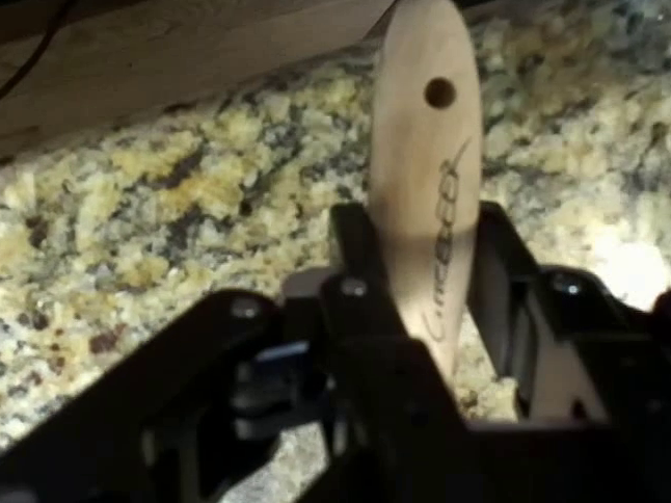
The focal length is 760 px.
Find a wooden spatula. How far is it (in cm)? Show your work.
Location: (425, 179)
Endpoints: (368, 180), (479, 186)
Span in pixels = sqrt((479 - 368)^2 + (186 - 180)^2) = 111 px
Real span ≈ 2.2 cm
Distance = focal length * real span / span in pixels = 760 * 2.2 / 111 = 15.1 cm
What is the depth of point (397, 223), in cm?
15.5
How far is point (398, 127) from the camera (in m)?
0.15
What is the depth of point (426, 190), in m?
0.15
